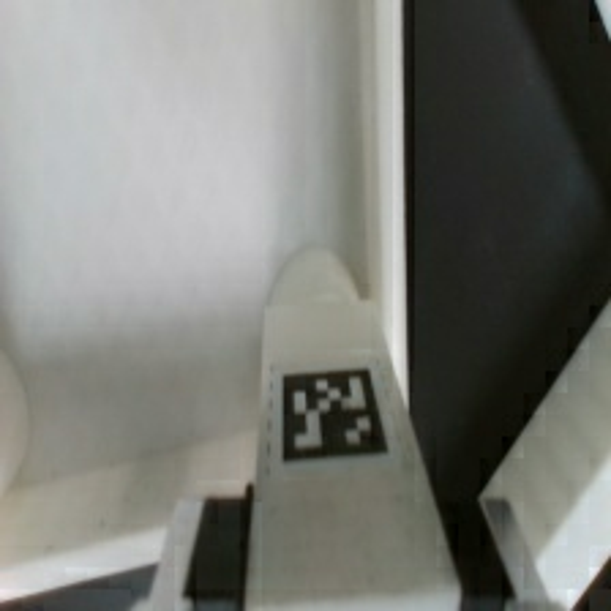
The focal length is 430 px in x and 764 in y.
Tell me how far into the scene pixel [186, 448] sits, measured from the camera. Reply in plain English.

I'd say 16.3 centimetres.

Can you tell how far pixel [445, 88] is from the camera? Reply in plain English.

Looks like 14.2 centimetres.

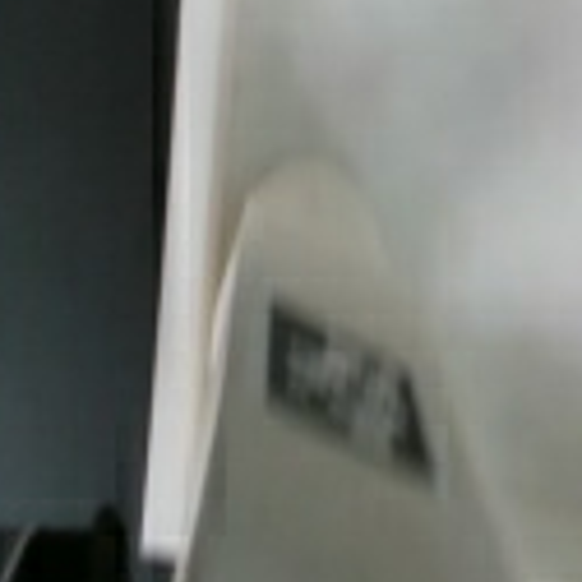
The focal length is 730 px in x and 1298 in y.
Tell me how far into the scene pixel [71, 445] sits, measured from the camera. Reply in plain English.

I'd say 16.9 centimetres.

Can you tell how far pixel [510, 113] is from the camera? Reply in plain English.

Looks like 14.8 centimetres.

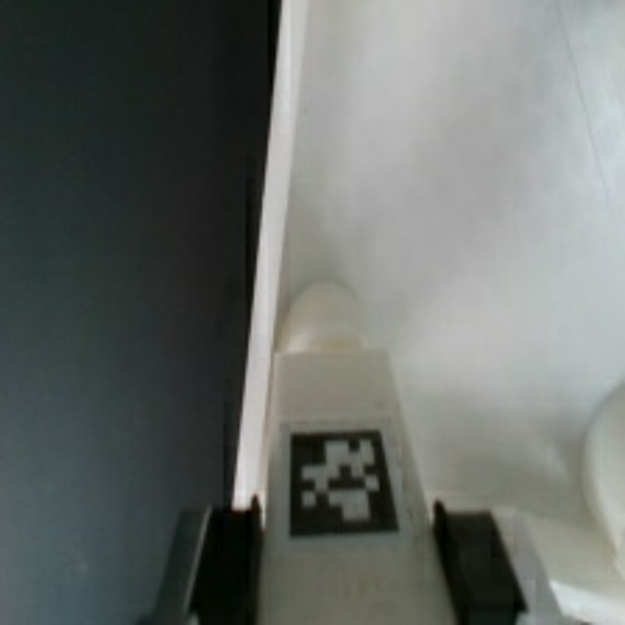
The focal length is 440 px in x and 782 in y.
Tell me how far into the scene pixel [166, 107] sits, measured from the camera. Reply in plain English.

I'd say 14.4 centimetres.

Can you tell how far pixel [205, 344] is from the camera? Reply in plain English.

Looks like 15.8 centimetres.

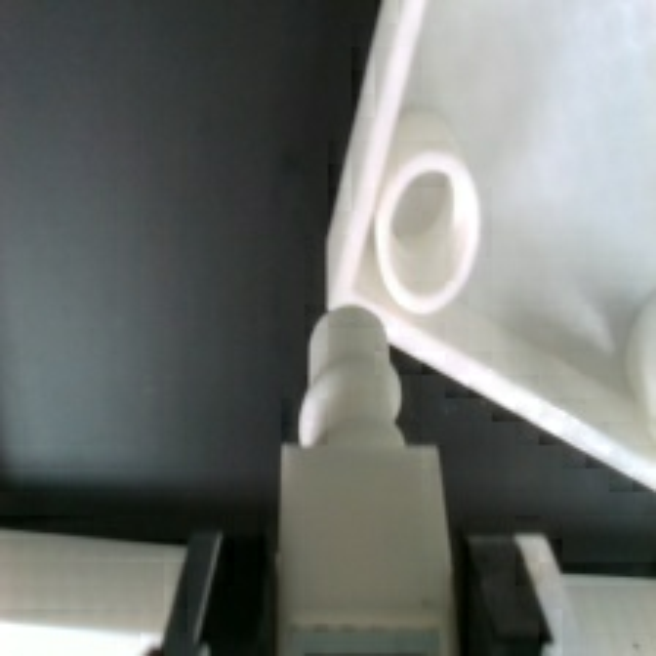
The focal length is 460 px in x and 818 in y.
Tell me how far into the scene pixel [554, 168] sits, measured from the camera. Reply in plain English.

I'd say 17.1 centimetres.

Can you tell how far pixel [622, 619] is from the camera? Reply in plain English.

Looks like 22.5 centimetres.

